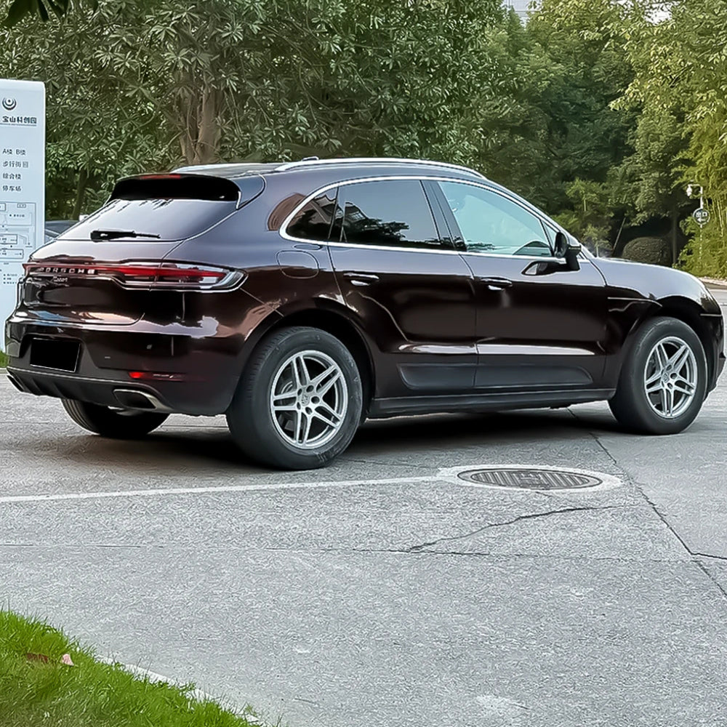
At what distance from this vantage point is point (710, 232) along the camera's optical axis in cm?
5956

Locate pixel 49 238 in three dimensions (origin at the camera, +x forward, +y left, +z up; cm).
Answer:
(2497, 533, 213)

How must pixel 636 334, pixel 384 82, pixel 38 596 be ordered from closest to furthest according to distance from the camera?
pixel 38 596 → pixel 636 334 → pixel 384 82

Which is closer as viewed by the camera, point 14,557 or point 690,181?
point 14,557

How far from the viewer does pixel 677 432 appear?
9.99 m

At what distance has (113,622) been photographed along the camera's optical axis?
15.7 feet

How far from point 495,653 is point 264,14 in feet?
71.4

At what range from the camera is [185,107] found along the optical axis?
1152 inches

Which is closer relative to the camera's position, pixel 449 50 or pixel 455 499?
pixel 455 499

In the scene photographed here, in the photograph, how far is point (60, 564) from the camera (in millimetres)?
5586

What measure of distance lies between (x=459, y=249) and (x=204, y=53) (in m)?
17.5

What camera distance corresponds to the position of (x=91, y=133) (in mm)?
28969

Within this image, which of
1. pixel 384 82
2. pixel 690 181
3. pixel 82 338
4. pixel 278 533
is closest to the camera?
pixel 278 533

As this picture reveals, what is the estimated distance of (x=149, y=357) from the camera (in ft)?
24.7

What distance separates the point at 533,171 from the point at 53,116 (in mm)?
42121

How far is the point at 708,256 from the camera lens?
5897 cm

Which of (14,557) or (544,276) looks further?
(544,276)

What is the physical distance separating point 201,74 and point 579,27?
3946cm

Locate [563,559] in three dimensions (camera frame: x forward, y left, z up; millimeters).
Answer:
(5906, -803, -786)

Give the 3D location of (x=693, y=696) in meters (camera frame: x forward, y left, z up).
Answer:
(4.20, -0.94, -0.95)

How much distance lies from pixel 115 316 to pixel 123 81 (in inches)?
872

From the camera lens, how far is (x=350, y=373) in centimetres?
808

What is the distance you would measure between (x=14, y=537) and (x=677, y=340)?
5.28 metres
